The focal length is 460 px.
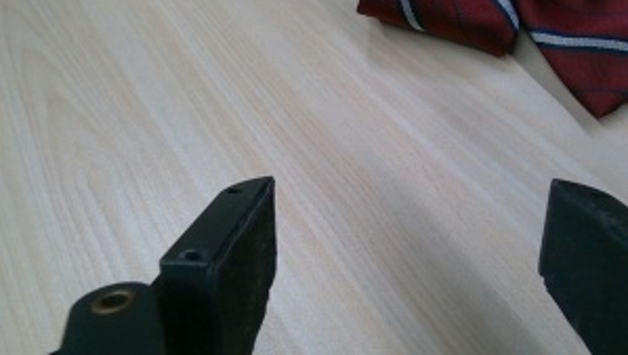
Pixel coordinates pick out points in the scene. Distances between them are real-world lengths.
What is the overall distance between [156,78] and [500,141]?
0.162 metres

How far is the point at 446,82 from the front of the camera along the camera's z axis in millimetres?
183

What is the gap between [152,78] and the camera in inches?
9.00

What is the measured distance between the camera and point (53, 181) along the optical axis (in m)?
0.222

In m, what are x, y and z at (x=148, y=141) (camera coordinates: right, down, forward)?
(-0.074, -0.016, 0.215)

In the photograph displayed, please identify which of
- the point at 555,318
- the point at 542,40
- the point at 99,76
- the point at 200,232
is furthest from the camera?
the point at 99,76

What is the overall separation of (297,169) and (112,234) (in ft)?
0.273

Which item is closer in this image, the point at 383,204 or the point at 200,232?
the point at 200,232

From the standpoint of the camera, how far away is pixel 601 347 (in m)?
0.075

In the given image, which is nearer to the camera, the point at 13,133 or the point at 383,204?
the point at 383,204

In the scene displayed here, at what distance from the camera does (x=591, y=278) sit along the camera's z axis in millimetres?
77

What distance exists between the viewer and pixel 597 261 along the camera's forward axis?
0.246 ft

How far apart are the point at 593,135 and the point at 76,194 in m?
0.217

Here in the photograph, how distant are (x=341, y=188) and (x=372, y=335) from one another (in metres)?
0.056

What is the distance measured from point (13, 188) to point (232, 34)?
0.406ft

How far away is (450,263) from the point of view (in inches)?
6.19

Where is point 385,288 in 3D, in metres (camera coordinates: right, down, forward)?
(0.026, 0.040, 0.161)

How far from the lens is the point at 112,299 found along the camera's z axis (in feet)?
0.231

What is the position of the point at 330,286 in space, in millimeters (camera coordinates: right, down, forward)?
(7, 40, 167)

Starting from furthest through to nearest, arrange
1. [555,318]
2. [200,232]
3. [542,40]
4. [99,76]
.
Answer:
[99,76]
[542,40]
[555,318]
[200,232]

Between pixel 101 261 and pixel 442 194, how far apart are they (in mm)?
141

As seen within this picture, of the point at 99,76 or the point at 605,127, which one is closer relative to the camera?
the point at 605,127

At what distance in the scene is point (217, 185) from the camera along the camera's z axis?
0.196 meters
